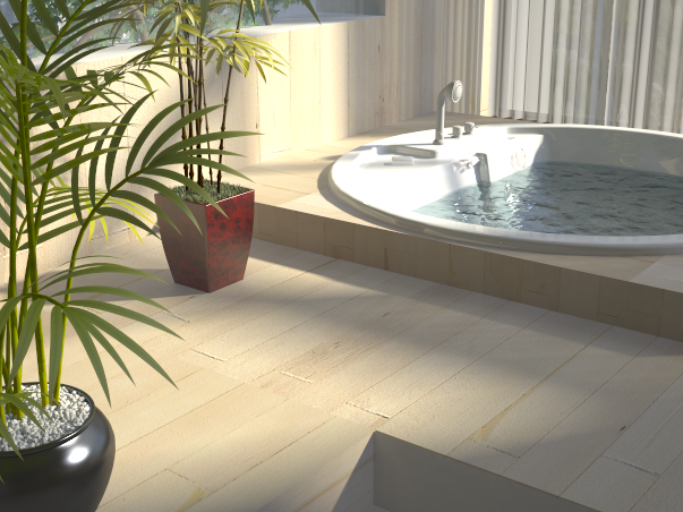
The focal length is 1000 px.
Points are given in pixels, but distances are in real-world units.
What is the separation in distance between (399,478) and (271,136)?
1952 mm

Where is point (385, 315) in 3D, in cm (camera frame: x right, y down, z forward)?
(11, 16, 263)

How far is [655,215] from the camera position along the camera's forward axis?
3.40 metres

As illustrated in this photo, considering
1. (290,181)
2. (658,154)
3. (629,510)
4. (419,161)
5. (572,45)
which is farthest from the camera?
(572,45)

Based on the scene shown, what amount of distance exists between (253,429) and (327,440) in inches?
6.3

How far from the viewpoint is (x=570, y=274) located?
260 centimetres

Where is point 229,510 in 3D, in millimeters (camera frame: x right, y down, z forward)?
(-199, 451, 1776)

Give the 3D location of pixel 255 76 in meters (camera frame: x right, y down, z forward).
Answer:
(-0.31, -0.65, 3.60)

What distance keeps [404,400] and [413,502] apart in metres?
0.23

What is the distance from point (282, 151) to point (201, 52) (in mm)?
1140

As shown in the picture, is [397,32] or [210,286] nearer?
[210,286]

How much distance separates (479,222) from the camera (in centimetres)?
334

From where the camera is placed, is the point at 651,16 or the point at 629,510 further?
the point at 651,16

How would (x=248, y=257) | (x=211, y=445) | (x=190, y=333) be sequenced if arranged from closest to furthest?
(x=211, y=445), (x=190, y=333), (x=248, y=257)

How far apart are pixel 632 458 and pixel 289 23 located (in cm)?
233

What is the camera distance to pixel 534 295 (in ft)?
8.78

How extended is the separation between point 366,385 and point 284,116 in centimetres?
175

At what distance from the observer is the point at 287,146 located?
382 centimetres

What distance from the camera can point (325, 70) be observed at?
3.92 metres

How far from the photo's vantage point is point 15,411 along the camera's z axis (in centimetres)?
161

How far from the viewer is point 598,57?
458 centimetres

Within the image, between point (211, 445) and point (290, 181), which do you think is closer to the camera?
point (211, 445)

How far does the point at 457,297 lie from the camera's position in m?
2.75
